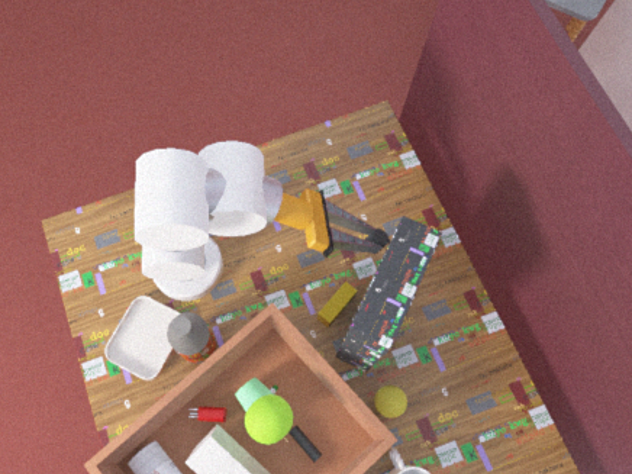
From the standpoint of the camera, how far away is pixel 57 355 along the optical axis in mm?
1901

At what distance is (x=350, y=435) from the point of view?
3.313ft

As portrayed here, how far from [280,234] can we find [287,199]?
22.5 cm

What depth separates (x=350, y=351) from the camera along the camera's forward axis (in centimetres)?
95.3

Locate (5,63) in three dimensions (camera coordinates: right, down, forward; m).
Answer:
(-1.296, -0.727, 2.315)

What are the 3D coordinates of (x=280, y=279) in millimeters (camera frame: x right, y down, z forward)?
(-69, 83, 1110)

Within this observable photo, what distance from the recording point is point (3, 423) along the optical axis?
181.1cm

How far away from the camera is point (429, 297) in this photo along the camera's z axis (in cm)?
111.1

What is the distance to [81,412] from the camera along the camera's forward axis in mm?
1839

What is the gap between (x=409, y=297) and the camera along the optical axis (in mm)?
828

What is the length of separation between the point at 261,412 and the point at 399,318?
10.46 inches

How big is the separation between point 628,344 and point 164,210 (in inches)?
27.35

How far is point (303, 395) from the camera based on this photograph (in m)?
1.030

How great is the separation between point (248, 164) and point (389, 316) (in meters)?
0.308

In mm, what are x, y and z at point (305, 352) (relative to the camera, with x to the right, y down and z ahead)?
(-18, 197, 961)

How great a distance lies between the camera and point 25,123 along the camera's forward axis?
7.277 feet
